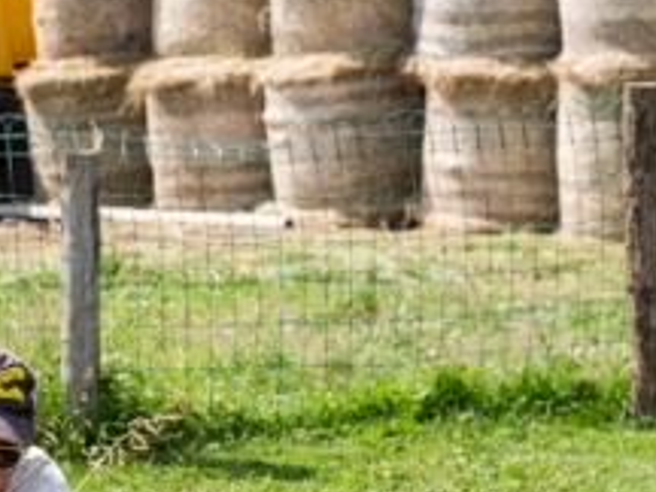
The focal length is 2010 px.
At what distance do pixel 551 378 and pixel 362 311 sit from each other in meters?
2.40

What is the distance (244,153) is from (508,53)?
2633mm

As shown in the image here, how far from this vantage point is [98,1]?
1809cm

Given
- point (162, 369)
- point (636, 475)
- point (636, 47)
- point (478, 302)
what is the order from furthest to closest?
1. point (636, 47)
2. point (478, 302)
3. point (162, 369)
4. point (636, 475)

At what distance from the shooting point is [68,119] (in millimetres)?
17959

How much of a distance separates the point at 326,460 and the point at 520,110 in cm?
675

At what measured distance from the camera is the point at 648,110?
924 centimetres

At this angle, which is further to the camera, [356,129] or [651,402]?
[356,129]

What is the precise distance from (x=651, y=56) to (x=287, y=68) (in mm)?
3270

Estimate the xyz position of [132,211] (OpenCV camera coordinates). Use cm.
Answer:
(-168, -30, 1744)

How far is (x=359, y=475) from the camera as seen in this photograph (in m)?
8.34

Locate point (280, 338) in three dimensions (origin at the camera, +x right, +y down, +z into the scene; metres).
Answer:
(-0.24, 0.47, 10.20)

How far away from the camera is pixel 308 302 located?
11881mm

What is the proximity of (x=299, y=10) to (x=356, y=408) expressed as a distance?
292 inches

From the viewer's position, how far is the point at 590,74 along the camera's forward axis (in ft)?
46.3

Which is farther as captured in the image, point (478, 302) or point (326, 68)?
point (326, 68)

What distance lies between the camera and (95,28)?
18.1 meters

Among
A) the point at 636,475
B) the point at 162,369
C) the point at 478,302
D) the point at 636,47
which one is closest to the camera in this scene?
the point at 636,475

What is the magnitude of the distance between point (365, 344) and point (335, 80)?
5495 millimetres

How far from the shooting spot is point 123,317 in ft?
37.3

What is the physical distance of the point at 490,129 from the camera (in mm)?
14923

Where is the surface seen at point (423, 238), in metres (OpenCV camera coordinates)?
(0.70, -0.06, 14.61)
